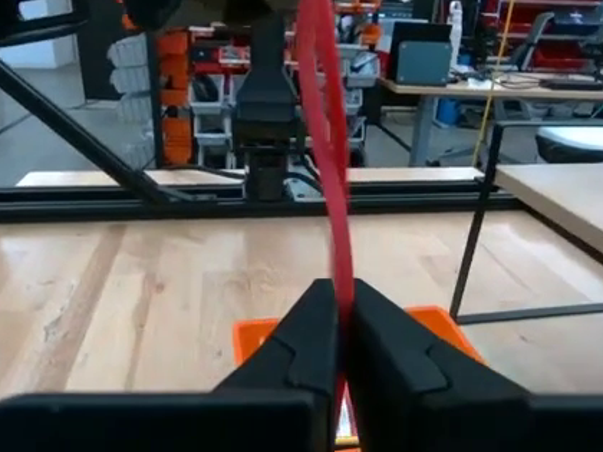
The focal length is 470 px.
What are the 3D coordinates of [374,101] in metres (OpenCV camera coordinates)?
(0.352, -0.610, 2.262)

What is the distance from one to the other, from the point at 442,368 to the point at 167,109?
270.3 centimetres

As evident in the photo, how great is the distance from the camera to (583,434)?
0.117 ft

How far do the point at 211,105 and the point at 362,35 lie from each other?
0.755 m

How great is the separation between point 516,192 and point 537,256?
247mm

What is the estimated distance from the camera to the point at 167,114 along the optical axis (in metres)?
2.572

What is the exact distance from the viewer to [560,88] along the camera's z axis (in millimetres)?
2317

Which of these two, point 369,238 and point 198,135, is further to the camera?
point 198,135

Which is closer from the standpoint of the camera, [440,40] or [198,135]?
[440,40]

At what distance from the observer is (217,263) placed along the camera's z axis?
498 millimetres

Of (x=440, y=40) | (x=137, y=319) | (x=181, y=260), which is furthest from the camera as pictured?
(x=440, y=40)

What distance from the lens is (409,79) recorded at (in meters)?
2.100

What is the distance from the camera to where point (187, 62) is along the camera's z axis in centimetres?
237.4

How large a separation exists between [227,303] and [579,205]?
11.58 inches

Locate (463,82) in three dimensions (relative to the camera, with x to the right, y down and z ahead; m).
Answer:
(0.785, -0.699, 2.258)

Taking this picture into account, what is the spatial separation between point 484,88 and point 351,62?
0.631 m

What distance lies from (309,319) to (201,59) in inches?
89.23

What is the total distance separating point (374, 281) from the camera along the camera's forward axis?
1.575ft

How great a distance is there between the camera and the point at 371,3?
2.043 meters

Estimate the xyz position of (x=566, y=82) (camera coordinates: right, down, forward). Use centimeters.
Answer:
(133.1, -72.3, 233.5)

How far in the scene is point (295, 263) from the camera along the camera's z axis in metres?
0.506

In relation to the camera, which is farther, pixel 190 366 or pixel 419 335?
pixel 190 366

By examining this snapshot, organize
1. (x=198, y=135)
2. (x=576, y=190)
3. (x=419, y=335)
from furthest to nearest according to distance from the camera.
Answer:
(x=198, y=135), (x=576, y=190), (x=419, y=335)
